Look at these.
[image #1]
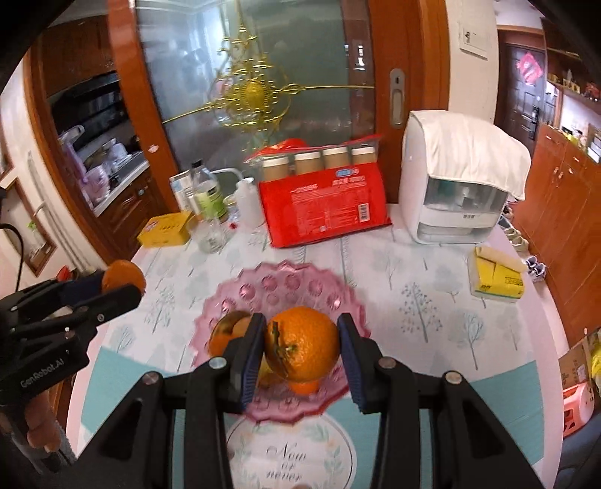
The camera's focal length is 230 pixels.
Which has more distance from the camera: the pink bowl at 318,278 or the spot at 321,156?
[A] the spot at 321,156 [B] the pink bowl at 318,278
[A] the spot at 321,156
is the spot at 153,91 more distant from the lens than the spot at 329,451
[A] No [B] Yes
[B] Yes
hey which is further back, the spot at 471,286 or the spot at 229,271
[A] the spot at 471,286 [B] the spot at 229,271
[B] the spot at 229,271
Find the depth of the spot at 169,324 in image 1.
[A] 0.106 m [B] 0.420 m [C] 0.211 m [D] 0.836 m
[B] 0.420 m
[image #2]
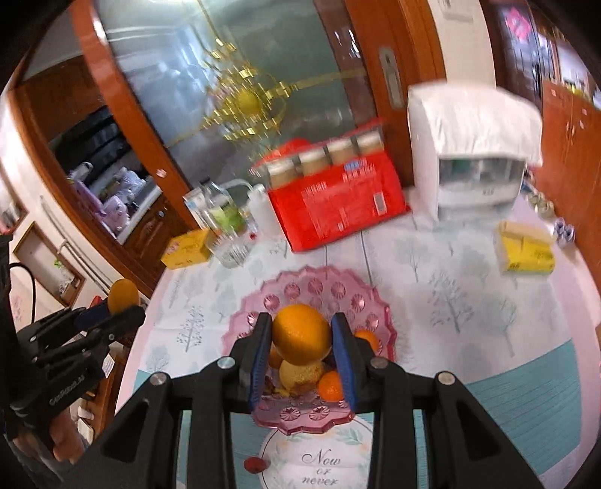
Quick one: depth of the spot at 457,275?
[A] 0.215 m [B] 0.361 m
[B] 0.361 m
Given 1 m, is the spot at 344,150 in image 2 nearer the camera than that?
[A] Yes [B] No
[A] Yes
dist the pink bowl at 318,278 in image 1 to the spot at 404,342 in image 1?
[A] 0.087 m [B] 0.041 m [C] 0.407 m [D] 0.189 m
[D] 0.189 m
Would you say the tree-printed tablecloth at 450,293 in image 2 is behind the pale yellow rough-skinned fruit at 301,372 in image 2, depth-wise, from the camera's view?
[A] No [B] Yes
[B] Yes
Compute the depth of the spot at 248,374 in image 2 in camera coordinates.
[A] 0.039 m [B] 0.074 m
[B] 0.074 m
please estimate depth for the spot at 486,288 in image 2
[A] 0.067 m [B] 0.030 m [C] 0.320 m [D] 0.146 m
[C] 0.320 m
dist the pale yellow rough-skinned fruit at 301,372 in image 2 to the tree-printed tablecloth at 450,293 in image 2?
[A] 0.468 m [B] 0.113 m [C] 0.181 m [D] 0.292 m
[D] 0.292 m
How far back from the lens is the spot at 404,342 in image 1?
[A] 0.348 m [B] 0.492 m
[A] 0.348 m
